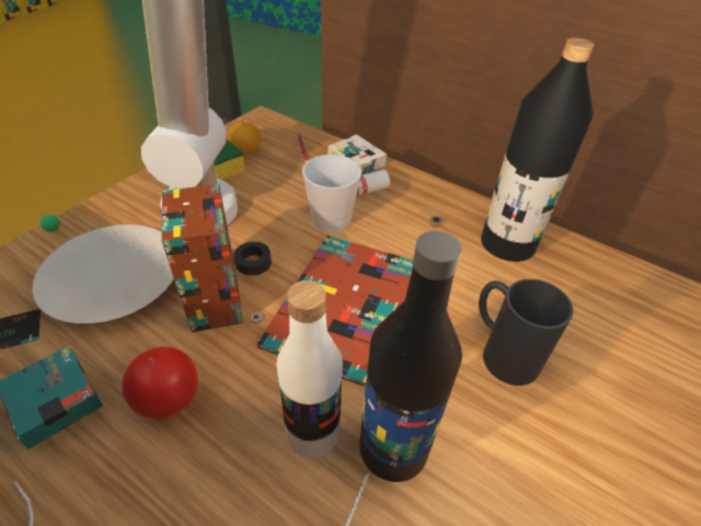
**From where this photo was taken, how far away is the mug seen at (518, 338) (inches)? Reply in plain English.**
I'd estimate 21.0 inches.

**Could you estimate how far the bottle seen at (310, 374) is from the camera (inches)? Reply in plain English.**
I'd say 16.2 inches.

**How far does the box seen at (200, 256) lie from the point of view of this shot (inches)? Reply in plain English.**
Its depth is about 21.3 inches.

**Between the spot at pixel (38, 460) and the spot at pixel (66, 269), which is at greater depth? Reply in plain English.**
The spot at pixel (66, 269) sits farther back.

